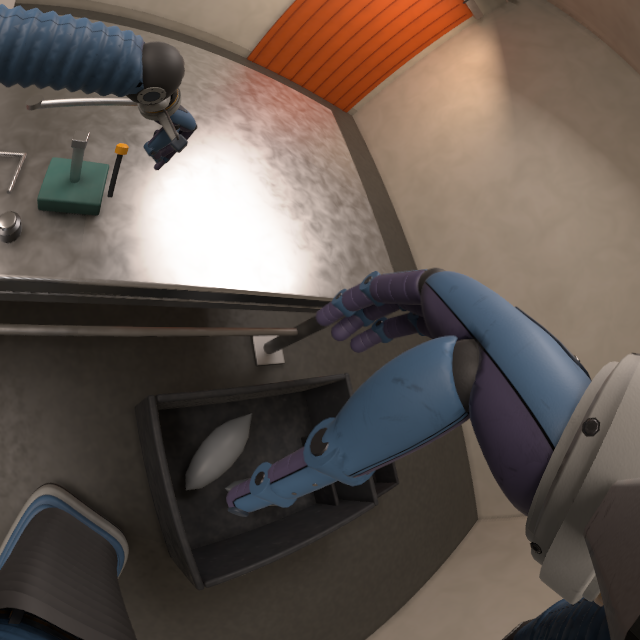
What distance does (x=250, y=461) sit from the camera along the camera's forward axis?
1352mm

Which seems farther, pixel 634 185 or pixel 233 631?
pixel 634 185

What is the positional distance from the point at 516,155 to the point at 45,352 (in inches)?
156.30

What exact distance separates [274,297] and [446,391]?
0.685 meters

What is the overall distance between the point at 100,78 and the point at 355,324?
36.0 cm

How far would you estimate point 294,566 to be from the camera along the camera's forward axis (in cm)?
127.1

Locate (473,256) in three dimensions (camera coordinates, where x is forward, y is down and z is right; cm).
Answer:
(287.9, -65.8, 159.1)

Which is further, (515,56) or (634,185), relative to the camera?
(515,56)

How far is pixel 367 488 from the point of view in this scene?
1.348 m

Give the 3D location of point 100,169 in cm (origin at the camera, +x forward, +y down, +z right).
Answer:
(47.3, -31.3, -45.6)

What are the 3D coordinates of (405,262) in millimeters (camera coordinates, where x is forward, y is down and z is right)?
(3232, -627, 932)

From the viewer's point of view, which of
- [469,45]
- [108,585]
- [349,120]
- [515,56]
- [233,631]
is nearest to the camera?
[108,585]

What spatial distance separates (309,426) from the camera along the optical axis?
65.10 inches

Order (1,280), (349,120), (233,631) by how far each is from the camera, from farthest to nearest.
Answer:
1. (349,120)
2. (233,631)
3. (1,280)

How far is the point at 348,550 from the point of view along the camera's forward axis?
151.5 cm

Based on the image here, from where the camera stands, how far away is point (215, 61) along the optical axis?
36.63 inches

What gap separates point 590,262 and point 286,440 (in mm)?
2876

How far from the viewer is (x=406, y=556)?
178.1 cm

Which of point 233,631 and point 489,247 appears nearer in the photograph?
point 233,631

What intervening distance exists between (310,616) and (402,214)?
3.935 m

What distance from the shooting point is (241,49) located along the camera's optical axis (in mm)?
2651

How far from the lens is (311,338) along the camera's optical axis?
193.9 cm

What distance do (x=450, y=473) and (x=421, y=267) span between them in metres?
2.224
